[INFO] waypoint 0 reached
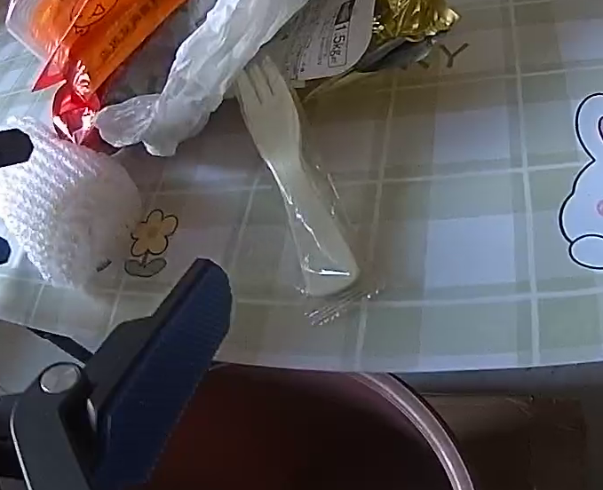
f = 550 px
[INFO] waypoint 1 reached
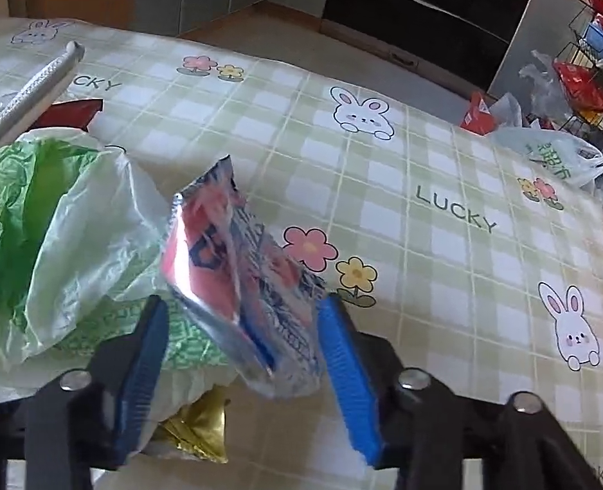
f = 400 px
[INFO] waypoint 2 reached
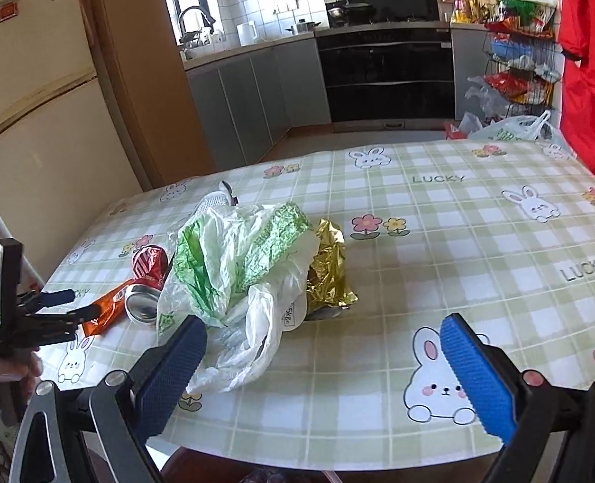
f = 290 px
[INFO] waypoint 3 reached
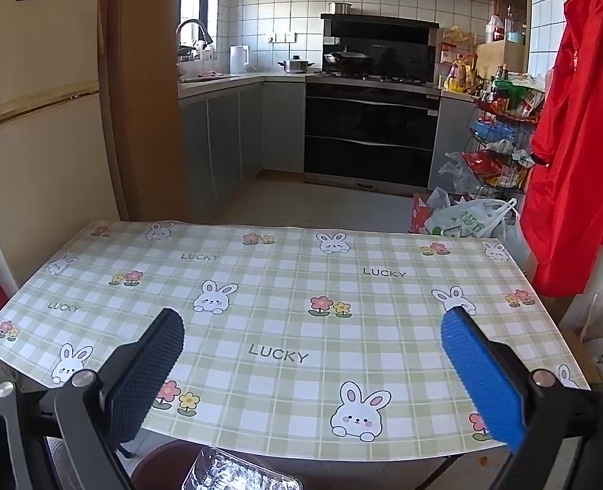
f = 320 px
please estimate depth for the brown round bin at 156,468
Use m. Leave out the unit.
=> 0.410
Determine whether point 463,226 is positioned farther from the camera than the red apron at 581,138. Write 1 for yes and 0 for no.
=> 1
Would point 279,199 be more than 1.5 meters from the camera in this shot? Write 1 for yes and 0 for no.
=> 1
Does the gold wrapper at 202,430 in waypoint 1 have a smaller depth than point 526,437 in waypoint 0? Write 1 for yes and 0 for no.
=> 1
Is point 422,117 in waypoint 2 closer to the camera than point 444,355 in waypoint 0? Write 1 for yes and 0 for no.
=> 0
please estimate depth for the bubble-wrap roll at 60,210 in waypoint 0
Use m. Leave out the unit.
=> 0.263
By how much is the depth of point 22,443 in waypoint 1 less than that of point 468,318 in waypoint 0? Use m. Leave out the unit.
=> 0.140
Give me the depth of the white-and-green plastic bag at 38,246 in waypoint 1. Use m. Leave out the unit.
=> 0.127
